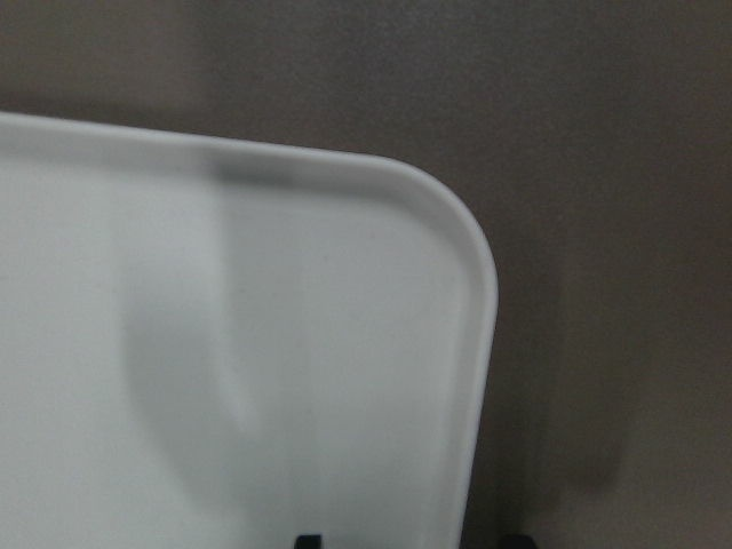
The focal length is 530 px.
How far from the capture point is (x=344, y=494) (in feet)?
0.496

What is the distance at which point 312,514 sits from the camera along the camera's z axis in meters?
0.152

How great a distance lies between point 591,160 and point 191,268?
111 millimetres

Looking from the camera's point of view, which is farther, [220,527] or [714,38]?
[220,527]

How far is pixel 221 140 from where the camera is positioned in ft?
0.464

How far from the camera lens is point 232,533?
15.5 centimetres

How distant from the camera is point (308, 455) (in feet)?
0.493

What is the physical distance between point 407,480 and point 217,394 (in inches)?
2.32

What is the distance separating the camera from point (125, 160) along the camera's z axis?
0.143 metres

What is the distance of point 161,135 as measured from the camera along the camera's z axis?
14.1 cm

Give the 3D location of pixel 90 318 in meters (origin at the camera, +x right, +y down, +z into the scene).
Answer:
(-0.078, 0.013, 0.150)

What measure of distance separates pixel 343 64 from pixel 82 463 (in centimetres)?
13.6

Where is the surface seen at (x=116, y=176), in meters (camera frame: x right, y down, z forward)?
(-0.069, -0.026, 0.144)

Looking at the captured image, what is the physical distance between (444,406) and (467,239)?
0.152ft

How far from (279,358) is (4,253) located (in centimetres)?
8.4

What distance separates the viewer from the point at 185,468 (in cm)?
15.3

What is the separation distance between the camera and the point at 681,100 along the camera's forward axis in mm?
135

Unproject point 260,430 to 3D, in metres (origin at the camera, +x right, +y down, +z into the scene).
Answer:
(-0.030, 0.045, 0.150)
